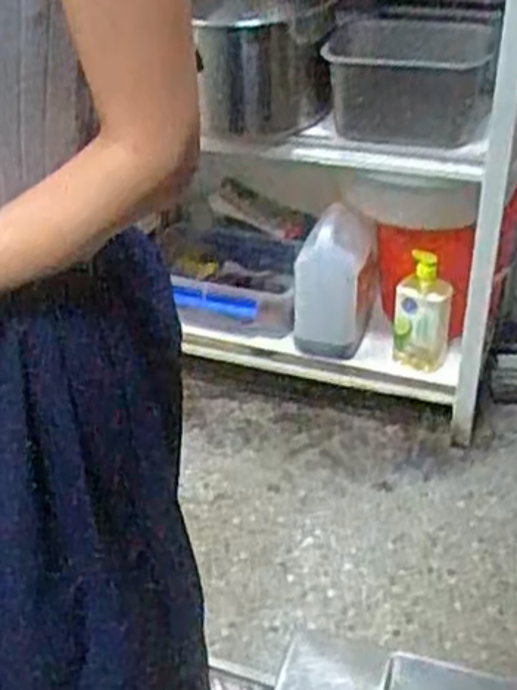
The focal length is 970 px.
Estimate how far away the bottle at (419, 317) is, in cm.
182.8
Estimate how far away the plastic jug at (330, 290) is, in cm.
188.9
